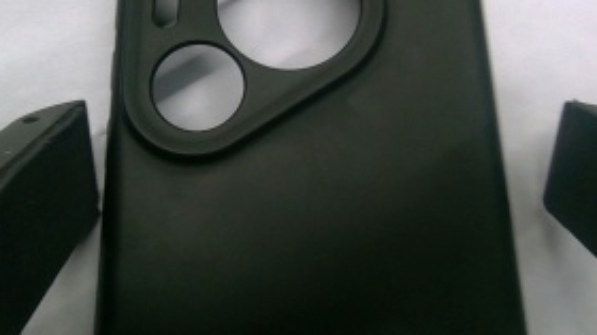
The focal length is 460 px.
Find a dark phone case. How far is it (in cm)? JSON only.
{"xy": [305, 242], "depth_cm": 8.1}
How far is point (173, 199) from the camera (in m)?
0.092
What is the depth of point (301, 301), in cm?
8.5
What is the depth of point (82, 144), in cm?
7.9
